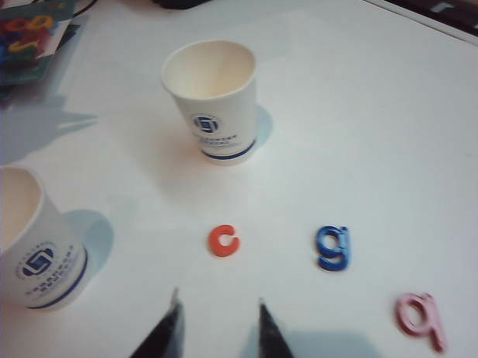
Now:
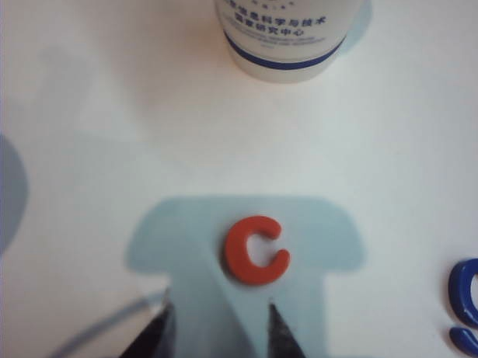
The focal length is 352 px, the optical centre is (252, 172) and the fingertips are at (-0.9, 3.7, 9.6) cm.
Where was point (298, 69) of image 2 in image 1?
[236, 157]
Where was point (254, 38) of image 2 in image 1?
[211, 148]
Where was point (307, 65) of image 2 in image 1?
[239, 155]
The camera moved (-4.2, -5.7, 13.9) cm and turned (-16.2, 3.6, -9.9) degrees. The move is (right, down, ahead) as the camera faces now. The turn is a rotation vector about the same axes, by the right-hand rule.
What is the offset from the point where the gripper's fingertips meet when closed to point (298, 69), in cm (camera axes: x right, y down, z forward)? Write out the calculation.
In image 1: (236, 157)
Lens distortion: small
Corrected for the turn = (236, 157) rotated by (16.2, -3.6, 9.9) degrees = (224, 49)
Parallax in x = 224 − 298 = -74 px
Pixels from centre = 224 − 252 = -28 px
Depth = (focal length × move right − pixels from centre × move ahead) / parallax = (352 × (-4.2) − (-28) × 13.9) / (-74) = (-1478.4 − (-389.2)) / (-74) = -1089.2 / (-74) = 14.7 cm
Right of the camera = (x − centre x) × depth / focal length = (298 − 252) × 14.7 / 352 = 1.9 cm
Down from the camera = (y − centre y) × depth / focal length = (69 − 172) × 14.7 / 352 = -4.3 cm
Offset = (right, down, depth) − fingertips = (1.9, -4.3, 14.7) − (-0.9, 3.7, 9.6) = (2.8, -8.0, 5.1) cm
Would the fingertips close on that exact spot? no
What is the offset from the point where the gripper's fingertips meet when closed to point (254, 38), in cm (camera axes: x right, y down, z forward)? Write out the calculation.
In image 1: (211, 148)
Lens distortion: small
Corrected for the turn = (211, 148) rotated by (16.2, -3.6, 9.9) degrees = (199, 33)
Parallax in x = 199 − 254 = -55 px
Pixels from centre = 199 − 252 = -53 px
Depth = (focal length × move right − pixels from centre × move ahead) / parallax = (352 × (-4.2) − (-53) × 13.9) / (-55) = (-1478.4 − (-736.7)) / (-55) = -741.7 / (-55) = 13.5 cm
Right of the camera = (x − centre x) × depth / focal length = (254 − 252) × 13.5 / 352 = 0.1 cm
Down from the camera = (y − centre y) × depth / focal length = (38 − 172) × 13.5 / 352 = -5.1 cm
Offset = (right, down, depth) − fingertips = (0.1, -5.1, 13.5) − (-0.9, 3.7, 9.6) = (1.0, -8.8, 3.9) cm
Would the fingertips close on that exact spot? no
